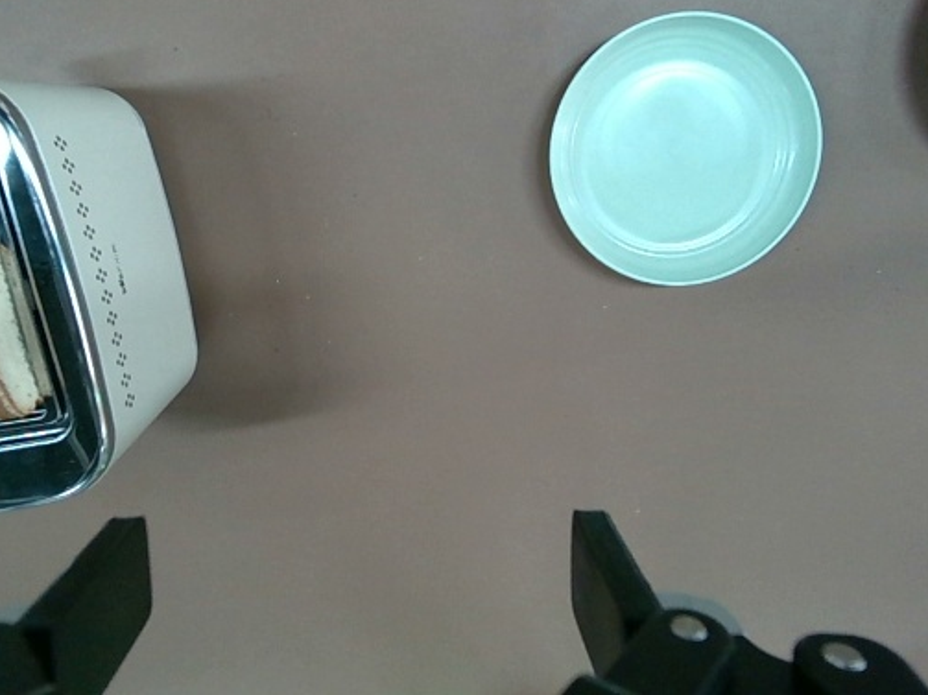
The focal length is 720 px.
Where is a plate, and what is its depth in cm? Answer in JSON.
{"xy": [689, 124], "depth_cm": 53.3}
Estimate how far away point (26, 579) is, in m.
0.629
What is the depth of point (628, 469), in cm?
59.5
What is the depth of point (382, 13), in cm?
53.0
